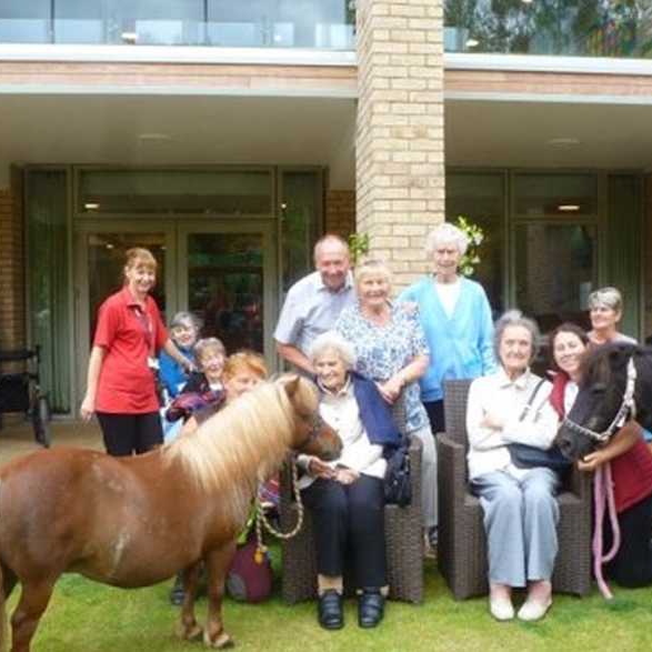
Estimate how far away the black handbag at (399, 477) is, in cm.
373.6
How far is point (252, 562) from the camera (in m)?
3.850
